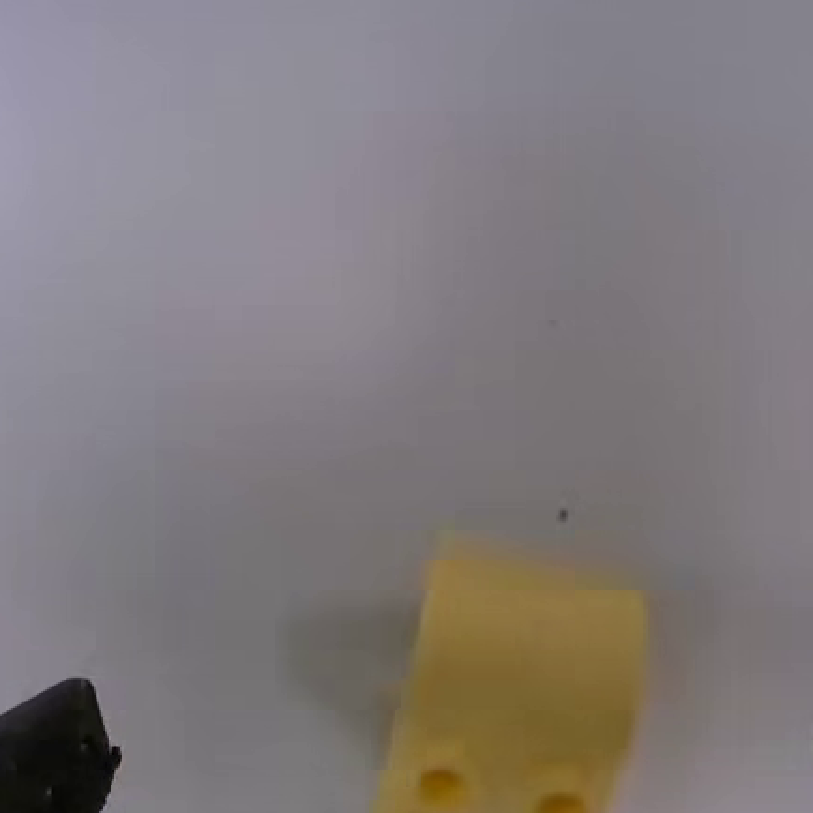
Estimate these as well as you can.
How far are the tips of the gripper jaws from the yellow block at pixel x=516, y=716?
0.007 metres.
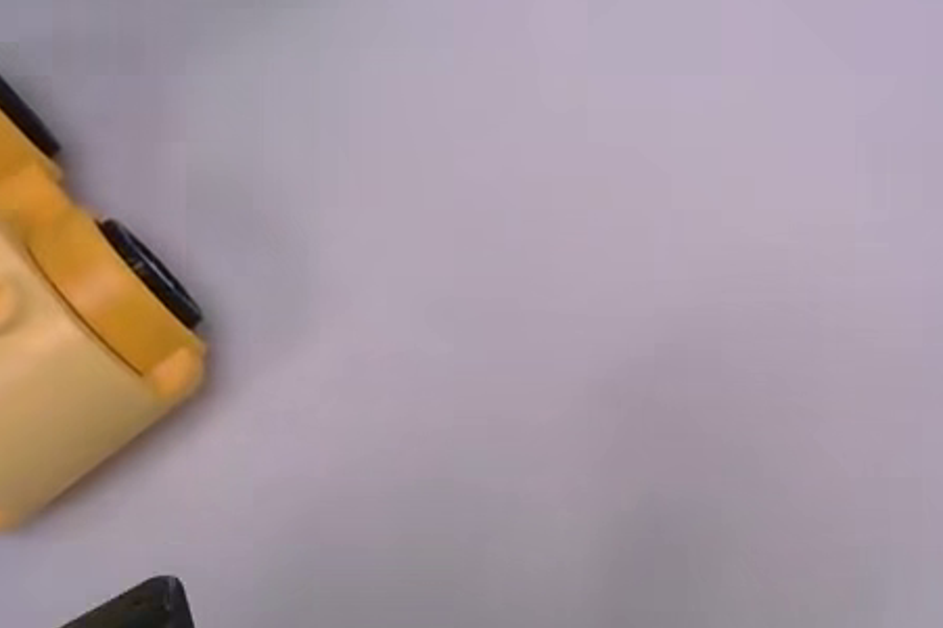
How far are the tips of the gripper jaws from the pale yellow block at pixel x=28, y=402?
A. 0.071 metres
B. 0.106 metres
B
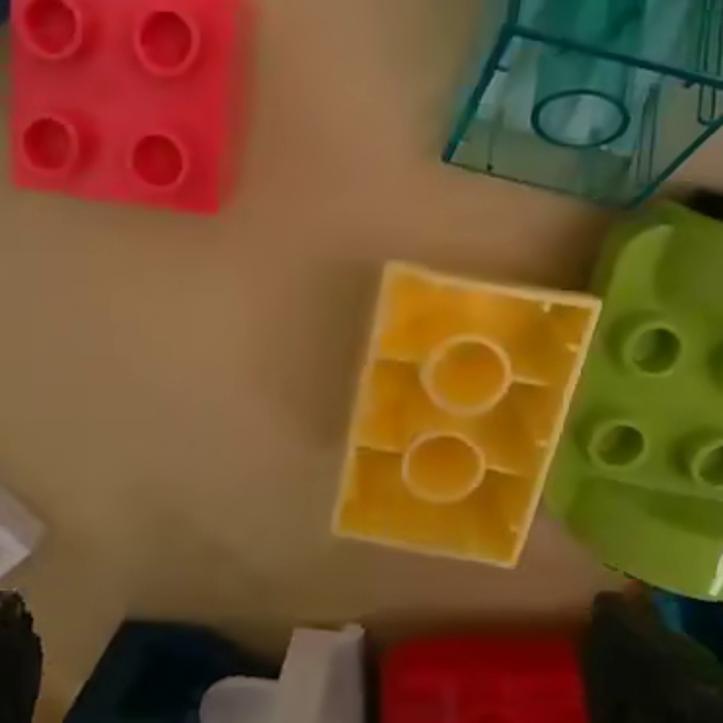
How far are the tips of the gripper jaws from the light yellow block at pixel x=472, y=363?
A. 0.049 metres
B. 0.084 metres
A
